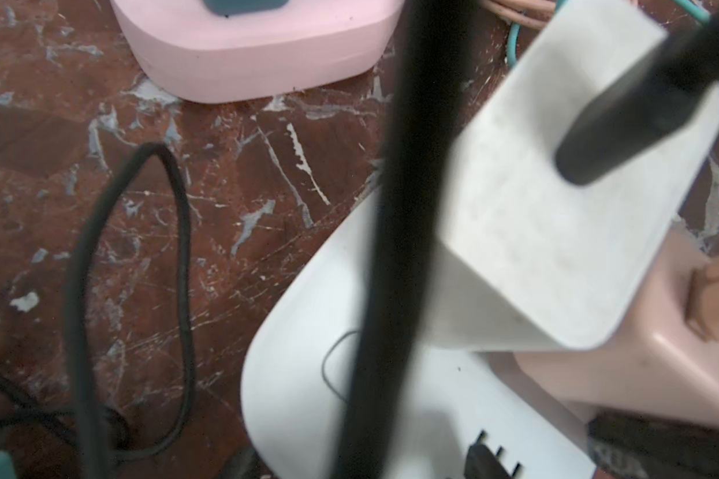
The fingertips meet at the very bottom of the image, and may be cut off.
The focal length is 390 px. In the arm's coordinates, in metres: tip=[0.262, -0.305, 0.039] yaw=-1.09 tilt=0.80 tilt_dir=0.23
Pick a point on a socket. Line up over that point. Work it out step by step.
Socket: pixel (291, 381)
Spot straight below the gripper: (336, 448)
Offset right in the picture ≈ -0.018 m
Offset up in the picture ≈ 0.020 m
Picture right, in the arm's axes = (cos(yaw), sin(yaw)) = (cos(-1.09), sin(-1.09)) = (0.462, -0.887)
Picture up, in the arm's axes = (-sin(yaw), cos(yaw)) = (0.887, 0.462)
Move = offset right × picture right + offset up × picture up = -0.018 × (0.462, -0.887) + 0.020 × (0.887, 0.462) = (0.009, 0.025) m
New position = tip + move = (0.262, -0.305) + (0.009, 0.025) = (0.271, -0.280) m
Length of the move = √(0.009² + 0.025²) = 0.027 m
Lined up to begin with (within 0.02 m)? 0.027 ≥ 0.02, so no
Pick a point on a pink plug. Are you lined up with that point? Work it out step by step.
Pink plug: pixel (652, 375)
Spot straight below the gripper: (336, 448)
Offset right in the picture ≈ 0.040 m
Offset up in the picture ≈ 0.021 m
Picture right, in the arm's axes = (cos(yaw), sin(yaw)) = (cos(-1.09), sin(-1.09)) = (0.462, -0.887)
Picture up, in the arm's axes = (-sin(yaw), cos(yaw)) = (0.887, 0.462)
Move = offset right × picture right + offset up × picture up = 0.040 × (0.462, -0.887) + 0.021 × (0.887, 0.462) = (0.037, -0.026) m
New position = tip + move = (0.262, -0.305) + (0.037, -0.026) = (0.299, -0.331) m
Length of the move = √(0.037² + (-0.026)²) = 0.045 m
Lined up (within 0.02 m)? 0.045 ≥ 0.02, so no
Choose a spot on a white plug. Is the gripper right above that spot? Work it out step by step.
White plug: pixel (561, 213)
Spot straight below the gripper: (336, 448)
Offset right in the picture ≈ 0.014 m
Offset up in the picture ≈ 0.041 m
Picture right, in the arm's axes = (cos(yaw), sin(yaw)) = (cos(-1.09), sin(-1.09)) = (0.462, -0.887)
Picture up, in the arm's axes = (-sin(yaw), cos(yaw)) = (0.887, 0.462)
Move = offset right × picture right + offset up × picture up = 0.014 × (0.462, -0.887) + 0.041 × (0.887, 0.462) = (0.043, 0.007) m
New position = tip + move = (0.262, -0.305) + (0.043, 0.007) = (0.305, -0.298) m
Length of the move = √(0.043² + 0.007²) = 0.044 m
Lined up (within 0.02 m)? 0.044 ≥ 0.02, so no
